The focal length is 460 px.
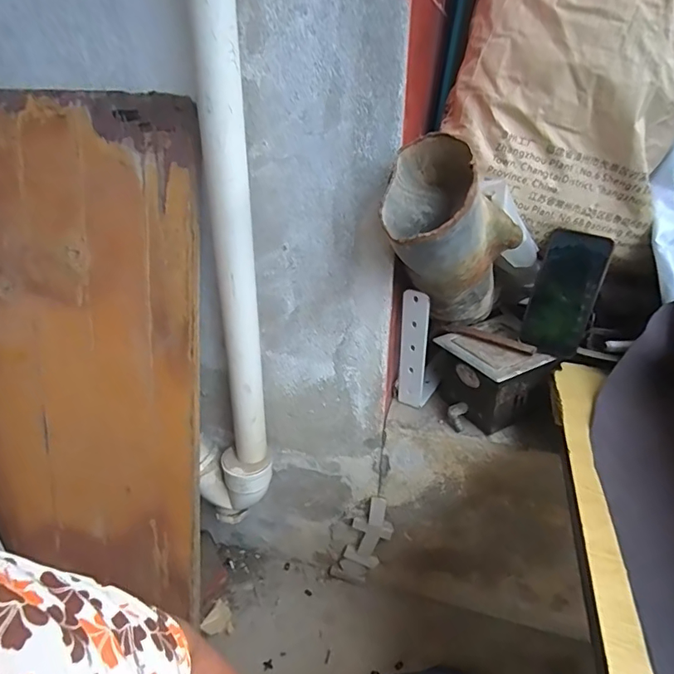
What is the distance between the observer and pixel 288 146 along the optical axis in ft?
1.781

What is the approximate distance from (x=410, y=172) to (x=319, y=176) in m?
0.107

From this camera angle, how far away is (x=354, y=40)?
47.7cm

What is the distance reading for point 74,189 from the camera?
1.989 feet

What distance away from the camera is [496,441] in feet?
2.188

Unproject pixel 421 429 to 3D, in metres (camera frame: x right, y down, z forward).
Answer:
(0.127, 0.139, 0.695)

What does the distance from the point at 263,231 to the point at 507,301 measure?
423 millimetres

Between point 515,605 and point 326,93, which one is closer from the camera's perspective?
point 326,93

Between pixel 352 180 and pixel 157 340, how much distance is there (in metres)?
0.341

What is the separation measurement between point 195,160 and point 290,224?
0.133 m

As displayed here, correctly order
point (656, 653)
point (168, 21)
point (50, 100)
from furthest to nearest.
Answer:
point (50, 100)
point (168, 21)
point (656, 653)

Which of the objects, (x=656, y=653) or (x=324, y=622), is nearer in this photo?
(x=656, y=653)

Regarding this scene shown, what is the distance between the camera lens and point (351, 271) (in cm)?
59.7

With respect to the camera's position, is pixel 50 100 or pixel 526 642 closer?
pixel 50 100

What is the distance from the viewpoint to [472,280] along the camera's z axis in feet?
1.926

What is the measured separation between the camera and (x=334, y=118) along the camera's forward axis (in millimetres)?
517

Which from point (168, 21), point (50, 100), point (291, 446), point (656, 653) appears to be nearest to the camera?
point (656, 653)

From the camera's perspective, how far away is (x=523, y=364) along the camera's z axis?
0.629 metres

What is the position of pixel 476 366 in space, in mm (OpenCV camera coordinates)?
(193, 41, 637)

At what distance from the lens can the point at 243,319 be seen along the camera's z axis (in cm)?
62.5

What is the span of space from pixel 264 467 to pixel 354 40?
0.601 m

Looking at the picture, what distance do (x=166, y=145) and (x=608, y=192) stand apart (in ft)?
1.850

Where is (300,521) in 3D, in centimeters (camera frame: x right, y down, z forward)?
(-7.1, 35.4, 88.6)
